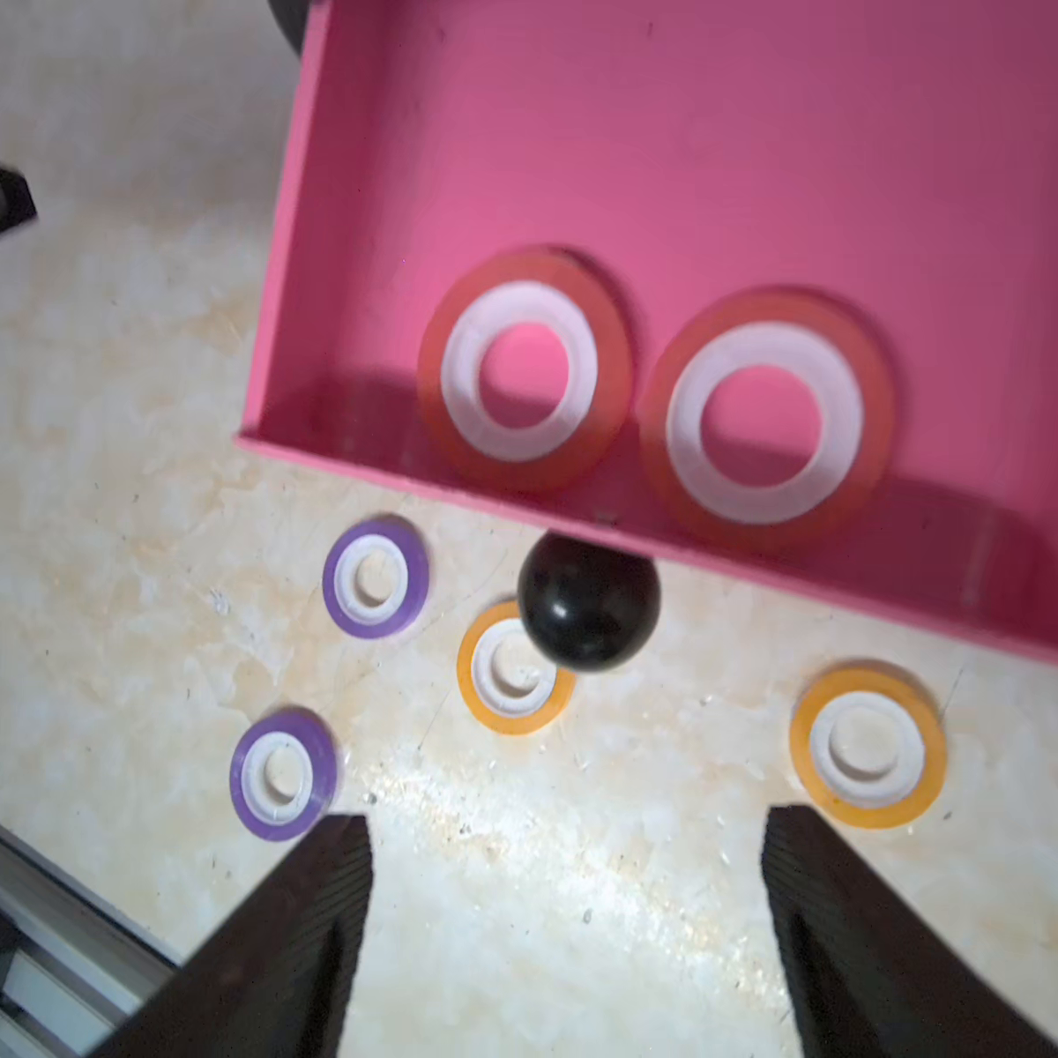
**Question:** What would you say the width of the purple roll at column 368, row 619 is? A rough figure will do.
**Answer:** ~6 cm

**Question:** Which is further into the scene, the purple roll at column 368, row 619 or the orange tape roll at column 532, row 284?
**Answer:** the purple roll

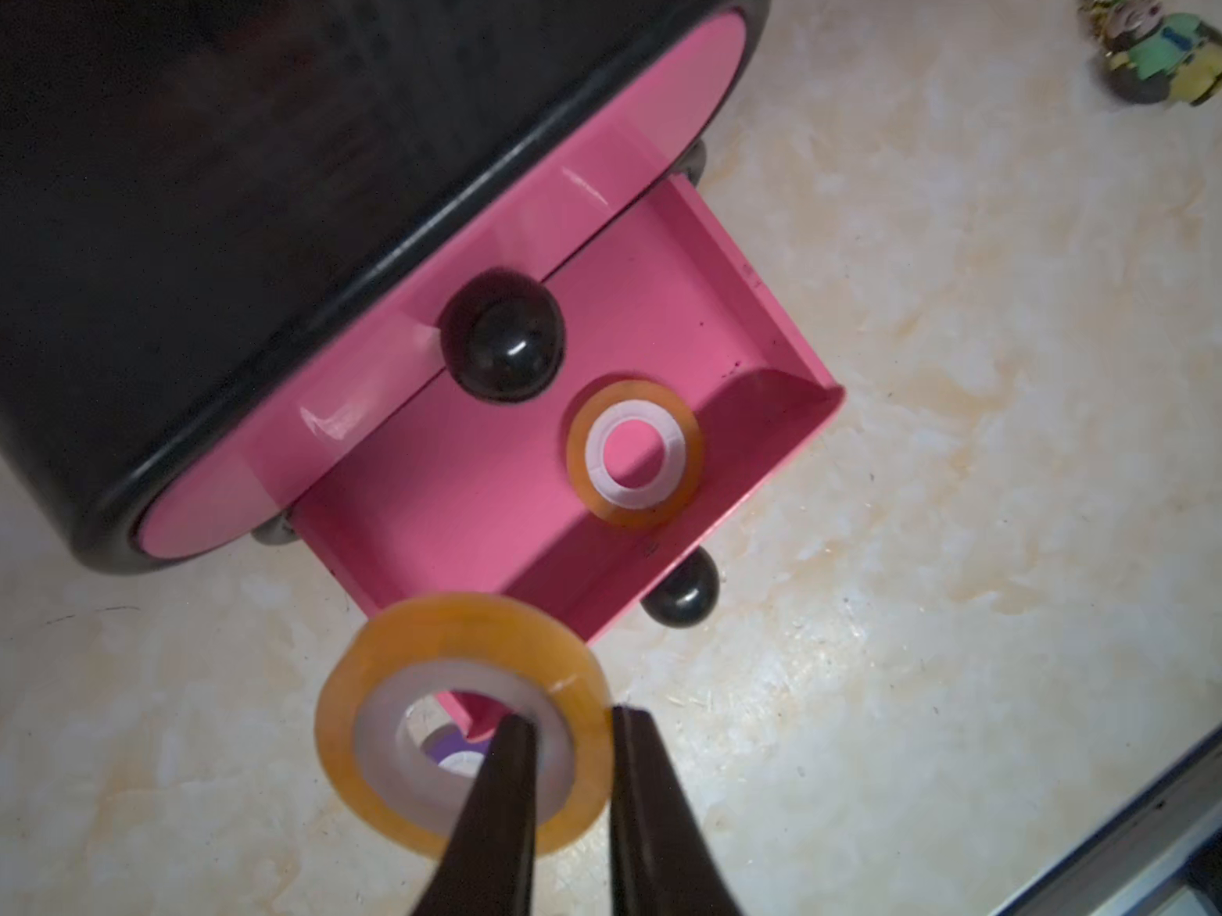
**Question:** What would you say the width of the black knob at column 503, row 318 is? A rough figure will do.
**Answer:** ~3 cm

